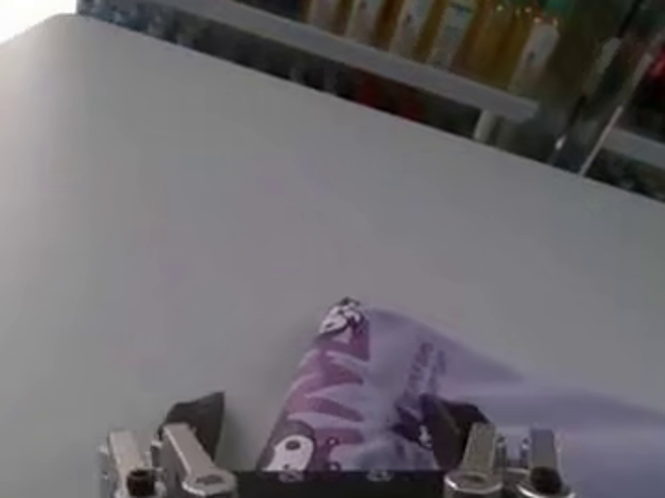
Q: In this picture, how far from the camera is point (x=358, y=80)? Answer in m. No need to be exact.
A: 1.25 m
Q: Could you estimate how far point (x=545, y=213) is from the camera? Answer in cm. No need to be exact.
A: 49 cm
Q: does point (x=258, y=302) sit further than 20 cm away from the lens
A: Yes
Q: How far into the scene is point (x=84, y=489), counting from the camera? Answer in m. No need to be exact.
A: 0.19 m
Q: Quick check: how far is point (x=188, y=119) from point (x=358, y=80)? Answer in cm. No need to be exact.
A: 87 cm
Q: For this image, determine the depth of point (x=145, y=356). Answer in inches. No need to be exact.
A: 10 in
